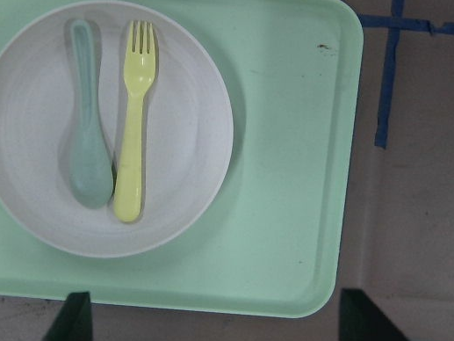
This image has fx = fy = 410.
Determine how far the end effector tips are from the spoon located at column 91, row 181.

0.199 meters

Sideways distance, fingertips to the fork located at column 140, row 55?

0.047 meters to the left

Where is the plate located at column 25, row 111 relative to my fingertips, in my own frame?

0.142 meters to the left / 0.074 meters up / 0.180 meters forward

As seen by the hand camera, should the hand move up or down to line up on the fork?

Up

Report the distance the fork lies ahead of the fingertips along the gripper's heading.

0.178 meters

